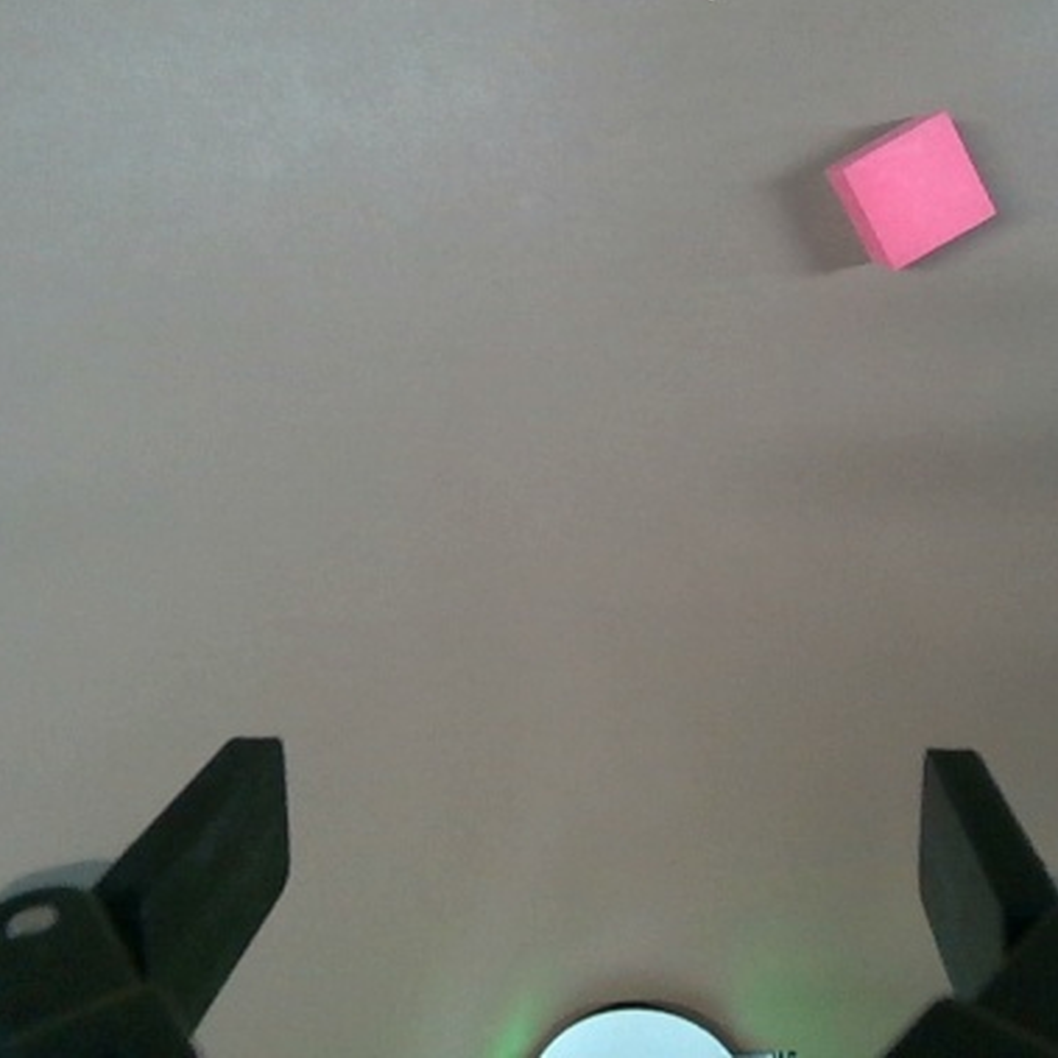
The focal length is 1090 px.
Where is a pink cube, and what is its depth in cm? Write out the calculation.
Pixel: (908, 191)
Opposite edges: (852, 222), (970, 160)
Size in the image = √((970 - 852)² + (222 - 160)²) = 133 px
True size ≈ 6.6 cm
Depth = focal length × true size / size in the image = 1090 × 6.6 / 133 = 54.1 cm
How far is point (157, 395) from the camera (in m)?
0.63
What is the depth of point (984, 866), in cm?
11.9
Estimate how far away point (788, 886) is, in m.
0.70
